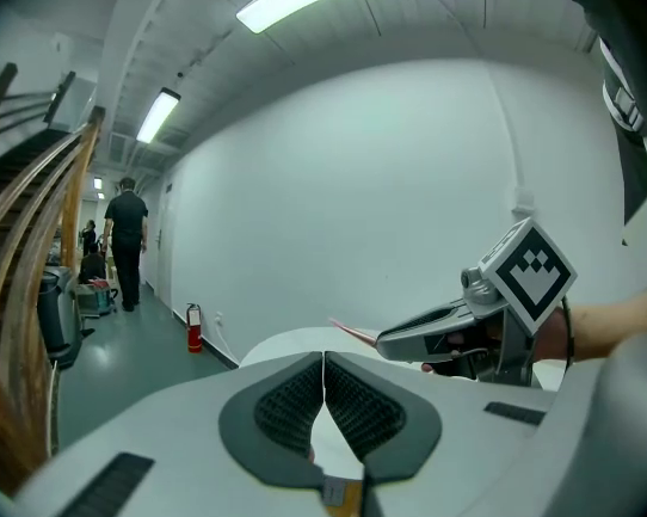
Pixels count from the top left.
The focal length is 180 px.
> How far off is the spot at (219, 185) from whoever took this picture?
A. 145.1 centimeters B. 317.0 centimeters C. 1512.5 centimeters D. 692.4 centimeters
A
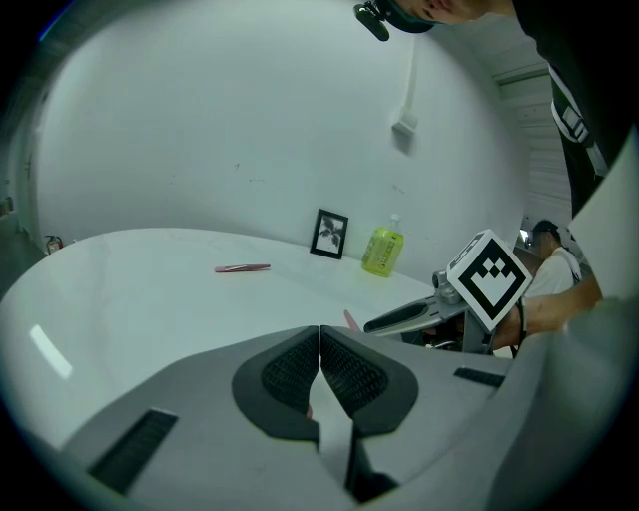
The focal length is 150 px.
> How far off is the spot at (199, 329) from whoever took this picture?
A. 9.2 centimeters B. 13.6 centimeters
B
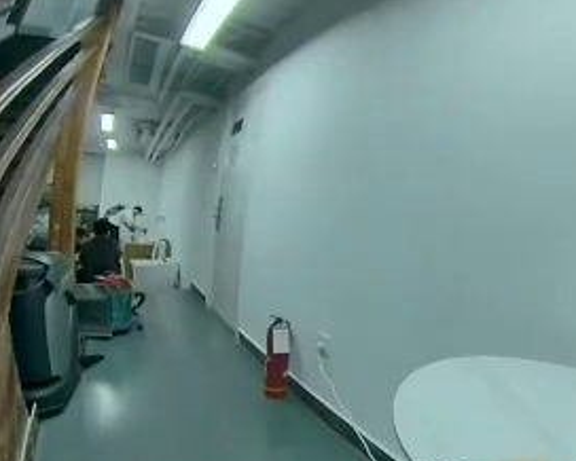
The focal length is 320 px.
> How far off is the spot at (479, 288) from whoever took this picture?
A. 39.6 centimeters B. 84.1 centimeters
B
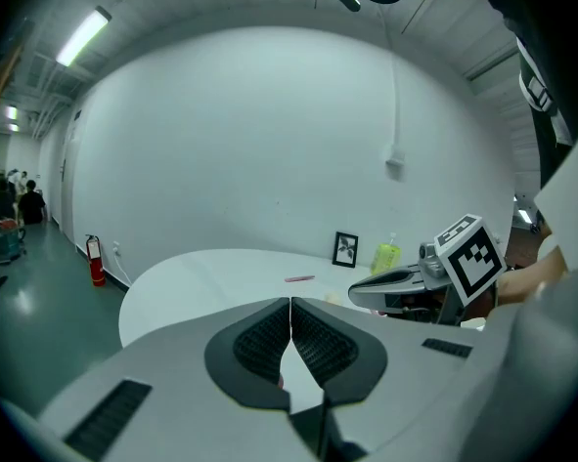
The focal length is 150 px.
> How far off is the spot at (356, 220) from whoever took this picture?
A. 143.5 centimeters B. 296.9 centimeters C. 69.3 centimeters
C
